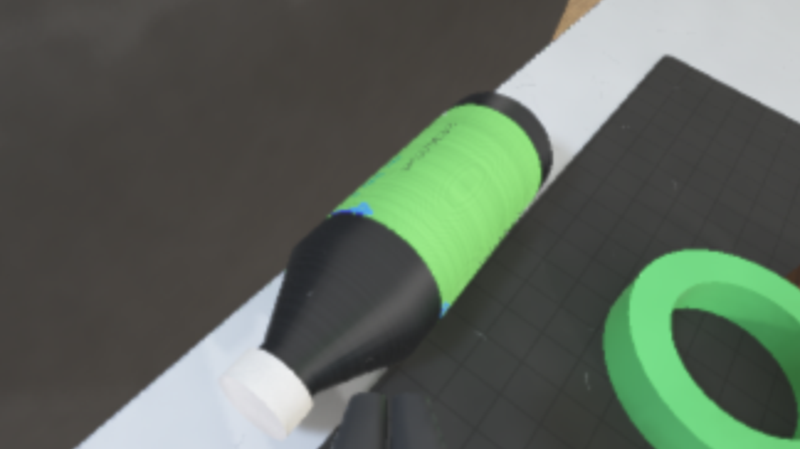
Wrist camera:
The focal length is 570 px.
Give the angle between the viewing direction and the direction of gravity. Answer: 41°
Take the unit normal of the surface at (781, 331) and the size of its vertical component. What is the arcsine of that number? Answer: 0°
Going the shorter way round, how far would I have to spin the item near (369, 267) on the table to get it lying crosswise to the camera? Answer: 56°
